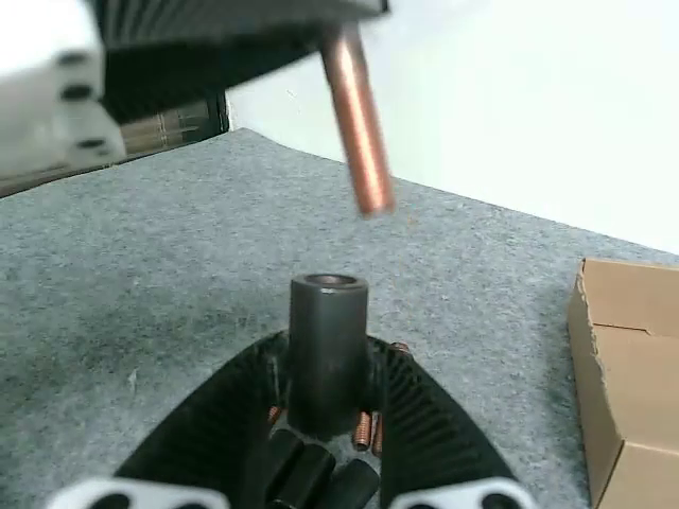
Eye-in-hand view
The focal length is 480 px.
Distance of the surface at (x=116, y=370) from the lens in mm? 309mm
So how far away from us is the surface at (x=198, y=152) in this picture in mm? 698mm
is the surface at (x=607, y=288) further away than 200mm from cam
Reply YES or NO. YES
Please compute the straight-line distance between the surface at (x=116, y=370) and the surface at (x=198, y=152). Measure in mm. 455mm
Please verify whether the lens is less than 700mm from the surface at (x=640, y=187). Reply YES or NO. YES
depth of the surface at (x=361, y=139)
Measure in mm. 110mm
